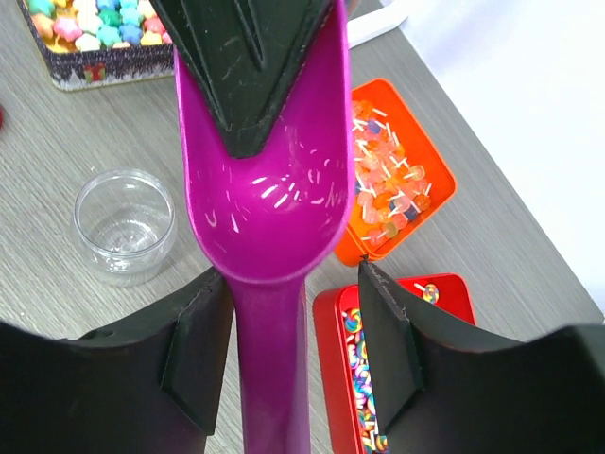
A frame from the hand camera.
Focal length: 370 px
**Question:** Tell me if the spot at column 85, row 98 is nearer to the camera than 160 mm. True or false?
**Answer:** false

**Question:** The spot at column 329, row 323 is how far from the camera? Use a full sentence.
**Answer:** In this image, the depth of the spot at column 329, row 323 is roughly 15.1 in.

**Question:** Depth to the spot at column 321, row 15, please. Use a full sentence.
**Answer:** The camera is separated from the spot at column 321, row 15 by 4.3 in.

